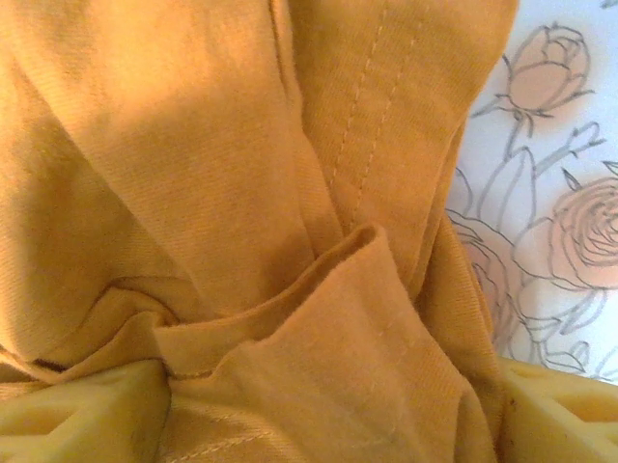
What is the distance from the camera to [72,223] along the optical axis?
0.074 metres

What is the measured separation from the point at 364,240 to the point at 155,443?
0.216 ft

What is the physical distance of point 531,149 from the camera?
0.278 ft

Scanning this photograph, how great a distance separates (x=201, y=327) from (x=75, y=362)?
0.031m

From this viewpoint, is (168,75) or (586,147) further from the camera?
(586,147)

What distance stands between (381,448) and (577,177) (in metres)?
0.073

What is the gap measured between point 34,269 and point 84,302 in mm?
12

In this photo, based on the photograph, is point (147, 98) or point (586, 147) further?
point (586, 147)

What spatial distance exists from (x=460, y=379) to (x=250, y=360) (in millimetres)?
42

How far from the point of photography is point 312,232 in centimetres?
7.6

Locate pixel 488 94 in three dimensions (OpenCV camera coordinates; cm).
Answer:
(3.9, -3.1, 8.3)

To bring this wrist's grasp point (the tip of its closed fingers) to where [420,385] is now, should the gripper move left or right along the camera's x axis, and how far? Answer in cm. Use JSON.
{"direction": "right", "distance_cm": 2.0}

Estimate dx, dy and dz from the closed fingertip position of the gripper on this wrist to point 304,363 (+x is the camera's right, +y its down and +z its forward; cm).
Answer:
(-0.3, -1.1, -2.4)

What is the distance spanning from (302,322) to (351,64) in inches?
2.00

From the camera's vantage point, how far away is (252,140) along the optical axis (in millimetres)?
68

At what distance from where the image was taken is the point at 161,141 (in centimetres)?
6.5

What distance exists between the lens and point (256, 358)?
7.0cm

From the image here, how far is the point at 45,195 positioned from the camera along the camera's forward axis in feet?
0.228

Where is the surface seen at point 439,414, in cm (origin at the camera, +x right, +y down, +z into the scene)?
(2.5, 3.6, 7.4)

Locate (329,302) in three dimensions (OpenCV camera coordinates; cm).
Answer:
(0.3, 1.3, 6.8)

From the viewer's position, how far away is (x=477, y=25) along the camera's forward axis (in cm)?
7.2

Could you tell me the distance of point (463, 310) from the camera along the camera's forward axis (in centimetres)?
8.0

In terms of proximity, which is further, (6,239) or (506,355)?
(506,355)

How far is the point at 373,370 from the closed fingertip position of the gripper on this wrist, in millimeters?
27
